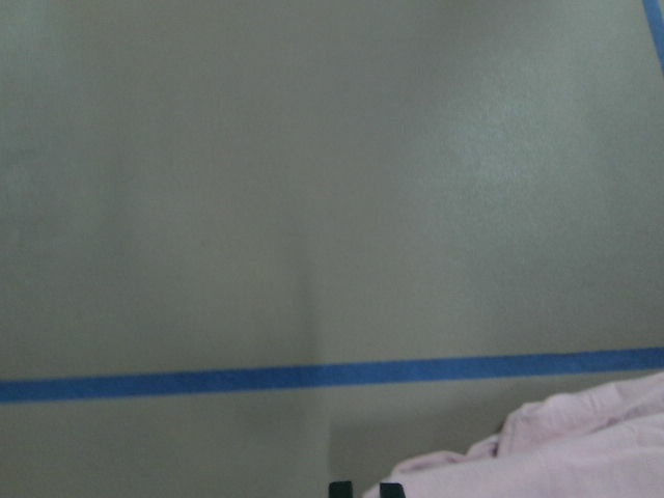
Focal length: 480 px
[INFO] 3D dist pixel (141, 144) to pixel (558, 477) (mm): 260
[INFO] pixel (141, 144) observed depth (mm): 262
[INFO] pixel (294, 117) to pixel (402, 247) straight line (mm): 95
